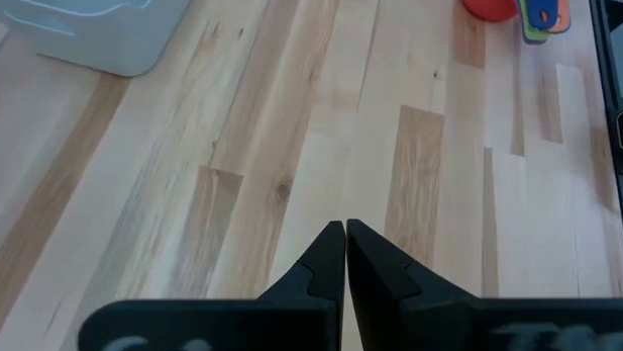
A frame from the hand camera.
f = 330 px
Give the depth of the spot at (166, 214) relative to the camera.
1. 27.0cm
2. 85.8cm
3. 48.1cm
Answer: 1
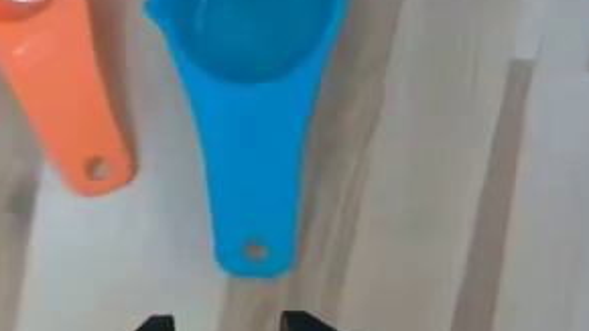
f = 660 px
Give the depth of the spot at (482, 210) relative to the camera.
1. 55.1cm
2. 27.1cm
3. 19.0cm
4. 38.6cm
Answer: 2
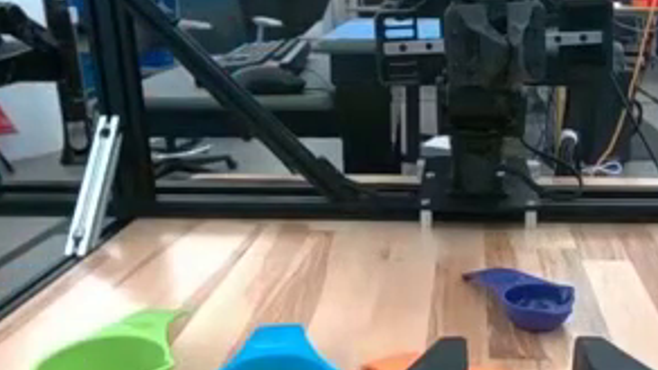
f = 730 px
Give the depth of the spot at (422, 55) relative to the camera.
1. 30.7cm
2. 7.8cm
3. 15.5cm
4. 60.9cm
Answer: 4
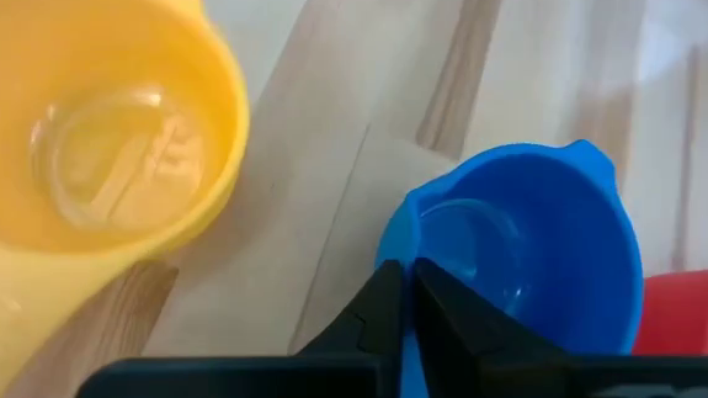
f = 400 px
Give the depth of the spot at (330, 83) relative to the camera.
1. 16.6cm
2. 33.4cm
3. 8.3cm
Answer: 1
